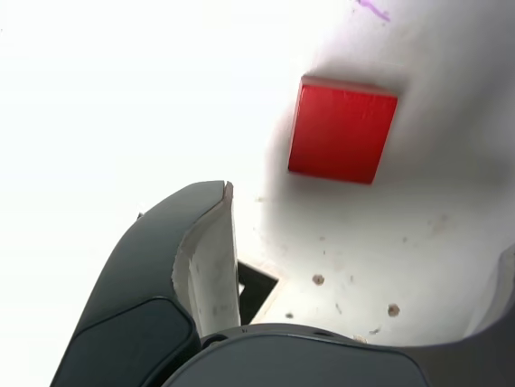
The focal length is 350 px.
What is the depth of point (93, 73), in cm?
20.3
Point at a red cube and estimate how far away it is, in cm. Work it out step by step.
Position in the image: (342, 131)
Endpoints: (292, 121), (386, 138)
Apparent size = sqrt((386 - 292)**2 + (138 - 121)**2) = 96 px
True size ~ 4.2 cm
Depth = focal length * true size / apparent size = 350 * 4.2 / 96 = 15.3 cm
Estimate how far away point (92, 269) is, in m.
0.273
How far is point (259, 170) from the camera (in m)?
0.211
